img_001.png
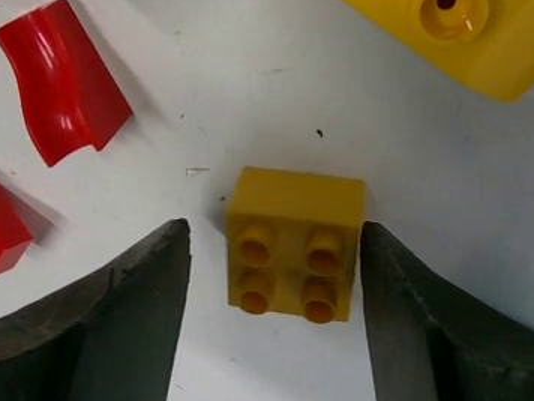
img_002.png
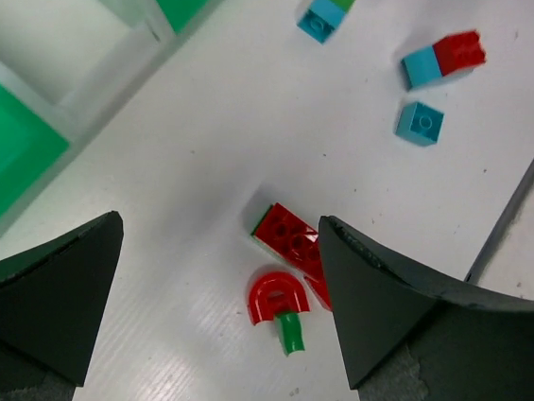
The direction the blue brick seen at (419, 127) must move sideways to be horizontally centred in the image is left.
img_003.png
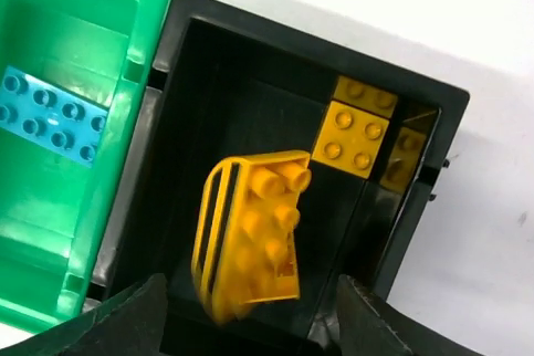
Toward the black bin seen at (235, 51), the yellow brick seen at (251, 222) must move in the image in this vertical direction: up.
